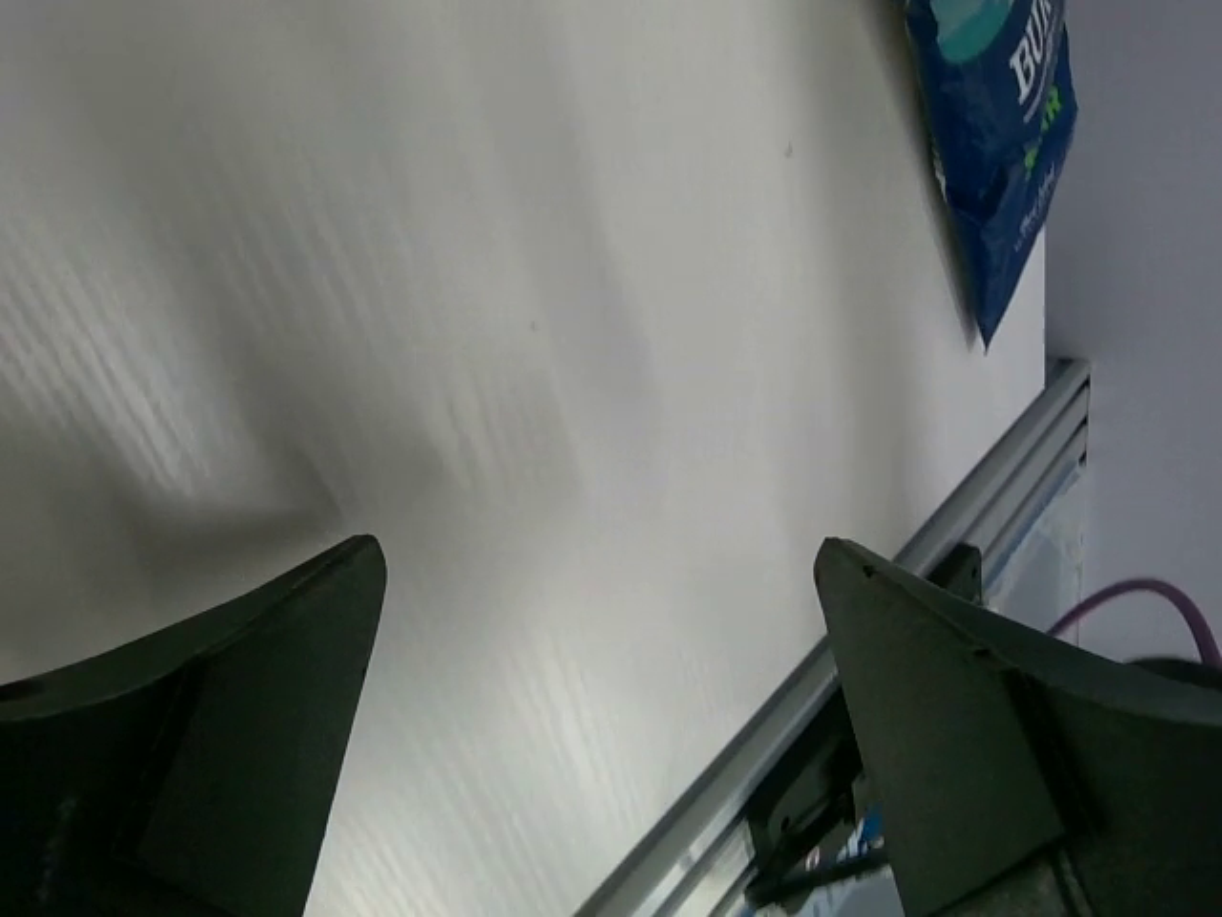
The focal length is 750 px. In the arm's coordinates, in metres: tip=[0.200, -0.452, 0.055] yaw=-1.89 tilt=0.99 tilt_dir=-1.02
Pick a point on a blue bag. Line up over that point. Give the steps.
Blue bag: pixel (990, 56)
Spot straight below the gripper: (476, 521)
Gap right in the image ≈ 0.183 m
Gap up in the image ≈ 0.141 m
Image right, in the arm's axes = (cos(yaw), sin(yaw)) = (cos(-1.89), sin(-1.89)) = (-0.314, -0.949)
Image up, in the arm's axes = (-sin(yaw), cos(yaw)) = (0.949, -0.314)
Move = gap right · image right + gap up · image up = 0.183 · (-0.314, -0.949) + 0.141 · (0.949, -0.314) = (0.076, -0.218) m
New position = tip + move = (0.200, -0.452) + (0.076, -0.218) = (0.276, -0.670) m
Length of the move = √(0.076² + (-0.218)²) = 0.231 m
Lined up already (within 0.02 m)? 0.231 ≥ 0.02, so no
